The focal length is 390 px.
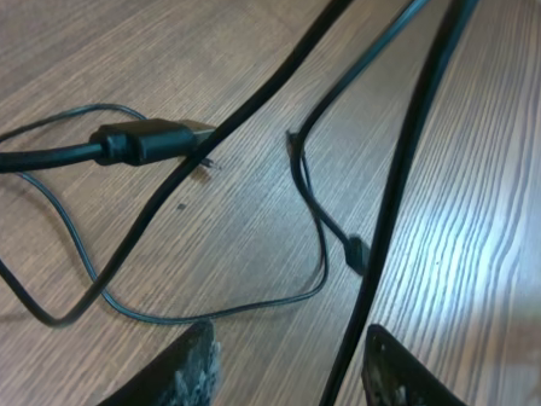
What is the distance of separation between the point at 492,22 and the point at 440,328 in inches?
18.94

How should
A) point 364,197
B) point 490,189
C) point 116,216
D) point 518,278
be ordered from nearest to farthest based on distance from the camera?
point 116,216 → point 364,197 → point 518,278 → point 490,189

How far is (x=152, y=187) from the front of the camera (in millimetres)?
269

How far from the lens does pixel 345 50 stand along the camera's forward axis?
0.40 meters

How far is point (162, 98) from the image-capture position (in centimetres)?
29.8

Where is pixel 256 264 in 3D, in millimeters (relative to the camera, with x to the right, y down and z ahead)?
(-9, 43, 275)

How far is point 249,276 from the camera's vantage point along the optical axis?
0.27 m

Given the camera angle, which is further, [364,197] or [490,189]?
[490,189]

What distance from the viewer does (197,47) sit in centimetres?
32.9

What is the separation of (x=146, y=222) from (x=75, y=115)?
9.0cm

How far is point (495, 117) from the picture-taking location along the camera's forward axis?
18.15 inches

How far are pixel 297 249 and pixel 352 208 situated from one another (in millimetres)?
66

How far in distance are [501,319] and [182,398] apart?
35.8cm

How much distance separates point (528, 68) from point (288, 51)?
1.326 feet

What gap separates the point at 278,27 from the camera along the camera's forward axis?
37.6 centimetres

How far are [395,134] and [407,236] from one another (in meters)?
0.11

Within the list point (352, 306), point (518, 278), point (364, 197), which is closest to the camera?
point (352, 306)

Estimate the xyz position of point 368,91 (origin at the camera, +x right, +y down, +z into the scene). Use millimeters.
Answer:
(99, -113, 389)

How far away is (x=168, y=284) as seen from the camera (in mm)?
248

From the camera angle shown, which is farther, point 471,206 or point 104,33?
point 471,206

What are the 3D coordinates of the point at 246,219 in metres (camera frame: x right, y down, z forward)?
(-0.017, 0.012, 0.286)

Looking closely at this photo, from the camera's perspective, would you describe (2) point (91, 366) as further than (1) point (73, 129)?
No

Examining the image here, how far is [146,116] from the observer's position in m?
0.29
